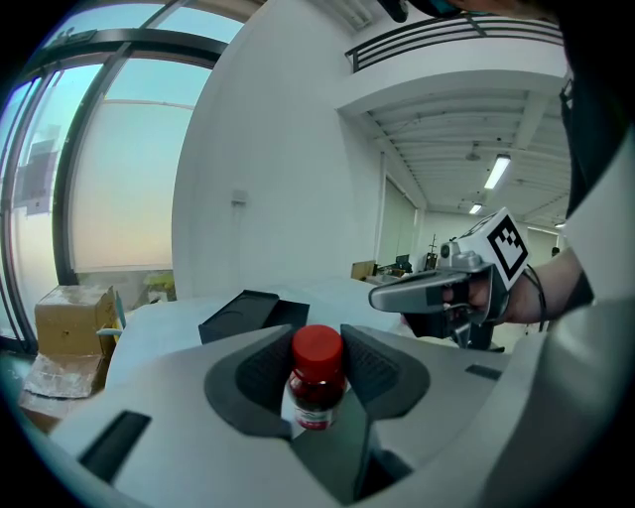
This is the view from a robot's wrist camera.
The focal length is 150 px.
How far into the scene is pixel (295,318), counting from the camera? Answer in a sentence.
The distance from the camera to pixel (295,318) is 0.477 metres.

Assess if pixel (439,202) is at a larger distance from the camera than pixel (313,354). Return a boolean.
True

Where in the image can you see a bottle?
(317,375)

